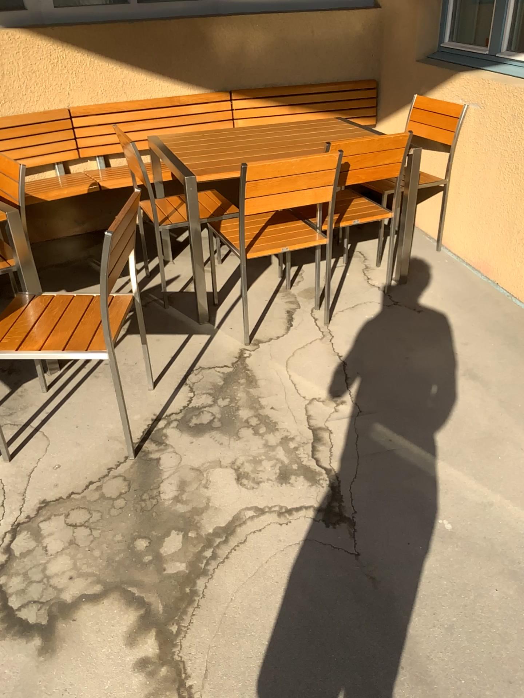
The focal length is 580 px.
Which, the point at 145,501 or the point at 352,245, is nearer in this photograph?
the point at 145,501

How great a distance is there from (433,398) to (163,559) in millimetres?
1247

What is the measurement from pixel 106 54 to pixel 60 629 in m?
3.37

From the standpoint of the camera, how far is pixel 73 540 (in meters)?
1.81

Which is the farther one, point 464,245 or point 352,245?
point 352,245

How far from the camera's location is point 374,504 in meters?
1.89

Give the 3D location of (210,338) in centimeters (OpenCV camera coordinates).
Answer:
(-26, -4, 282)

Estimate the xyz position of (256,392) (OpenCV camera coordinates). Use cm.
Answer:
(-3, 19, 244)

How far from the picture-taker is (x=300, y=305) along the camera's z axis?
10.2 feet

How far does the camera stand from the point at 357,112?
4.25m

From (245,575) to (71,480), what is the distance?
2.40 feet

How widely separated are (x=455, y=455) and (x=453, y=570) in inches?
19.6

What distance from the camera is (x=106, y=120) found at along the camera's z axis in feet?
12.3

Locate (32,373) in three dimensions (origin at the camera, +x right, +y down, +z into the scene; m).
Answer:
(-1.03, 0.12, 2.62)

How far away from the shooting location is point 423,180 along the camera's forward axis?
3.72 m

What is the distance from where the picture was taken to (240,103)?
13.3 ft

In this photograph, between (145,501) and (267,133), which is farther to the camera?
(267,133)

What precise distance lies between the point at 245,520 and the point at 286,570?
22 centimetres

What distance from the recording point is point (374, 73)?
13.8 ft

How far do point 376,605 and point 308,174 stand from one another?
1678 millimetres

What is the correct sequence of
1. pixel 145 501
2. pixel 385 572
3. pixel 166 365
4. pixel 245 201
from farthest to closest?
pixel 166 365 > pixel 245 201 > pixel 145 501 > pixel 385 572

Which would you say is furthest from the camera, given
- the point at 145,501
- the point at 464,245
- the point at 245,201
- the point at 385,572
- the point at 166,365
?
the point at 464,245

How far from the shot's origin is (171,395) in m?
2.44
